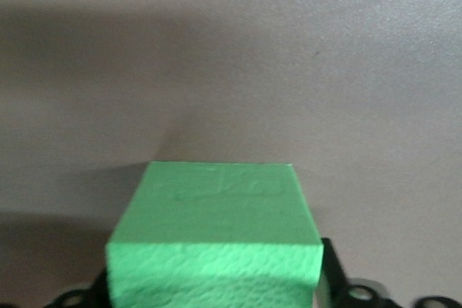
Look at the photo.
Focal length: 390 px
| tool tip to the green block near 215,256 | 0.061m |
